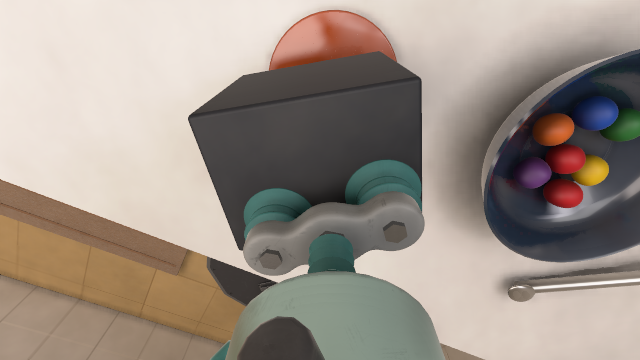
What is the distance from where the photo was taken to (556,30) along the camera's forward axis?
213 millimetres

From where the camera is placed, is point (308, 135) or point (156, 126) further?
point (156, 126)

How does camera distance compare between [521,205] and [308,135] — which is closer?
[308,135]

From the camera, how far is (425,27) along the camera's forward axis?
0.699ft

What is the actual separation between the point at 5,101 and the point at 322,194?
288 mm

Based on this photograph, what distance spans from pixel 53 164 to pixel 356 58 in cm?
28.6

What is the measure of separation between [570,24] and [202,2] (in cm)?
25.8

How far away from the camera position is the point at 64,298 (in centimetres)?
151.5

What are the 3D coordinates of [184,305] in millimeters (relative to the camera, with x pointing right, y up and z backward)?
(-708, -656, -1563)

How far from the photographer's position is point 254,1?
0.677ft

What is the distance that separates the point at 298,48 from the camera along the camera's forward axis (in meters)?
0.22

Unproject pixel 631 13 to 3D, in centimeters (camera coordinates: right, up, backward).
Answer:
(21.6, 11.5, -20.7)

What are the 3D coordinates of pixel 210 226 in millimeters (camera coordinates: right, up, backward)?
(-111, -47, -303)

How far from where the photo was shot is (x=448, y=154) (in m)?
0.26

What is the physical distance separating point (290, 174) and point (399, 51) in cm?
15.0

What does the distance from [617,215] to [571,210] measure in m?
0.03

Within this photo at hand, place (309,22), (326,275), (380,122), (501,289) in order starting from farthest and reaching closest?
1. (501,289)
2. (309,22)
3. (380,122)
4. (326,275)

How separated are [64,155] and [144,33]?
0.459 feet

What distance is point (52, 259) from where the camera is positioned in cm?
141.2

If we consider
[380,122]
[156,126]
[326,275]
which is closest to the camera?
[326,275]

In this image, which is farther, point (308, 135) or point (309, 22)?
point (309, 22)

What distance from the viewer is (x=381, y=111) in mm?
113

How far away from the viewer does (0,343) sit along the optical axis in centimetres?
127.4
